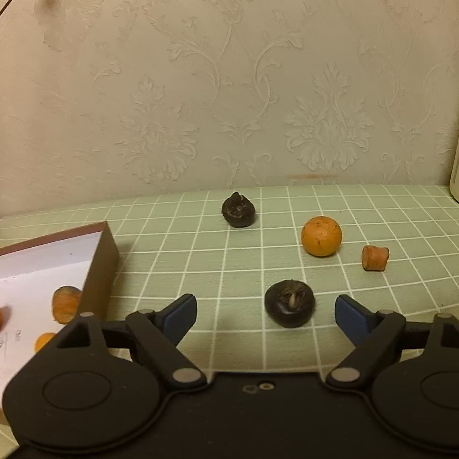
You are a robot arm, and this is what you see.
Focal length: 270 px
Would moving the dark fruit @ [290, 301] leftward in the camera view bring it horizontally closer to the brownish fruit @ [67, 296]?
yes
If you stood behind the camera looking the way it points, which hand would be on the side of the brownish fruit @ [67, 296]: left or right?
left
